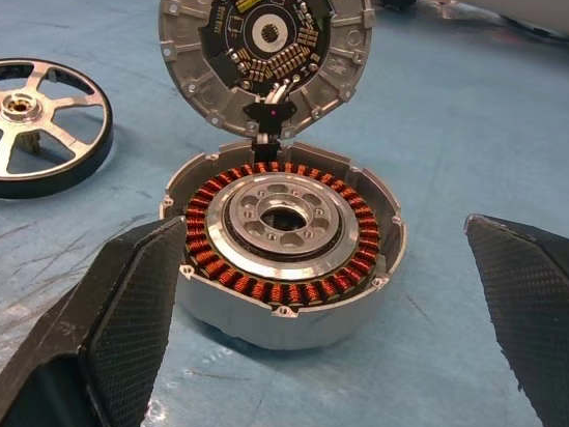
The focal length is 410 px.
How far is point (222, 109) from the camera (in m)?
0.190
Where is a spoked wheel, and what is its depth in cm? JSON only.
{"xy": [21, 112], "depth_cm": 20.6}
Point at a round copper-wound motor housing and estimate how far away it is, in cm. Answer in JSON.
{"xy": [288, 319], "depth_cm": 13.4}
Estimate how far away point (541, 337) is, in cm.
7.4
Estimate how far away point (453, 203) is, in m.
0.227
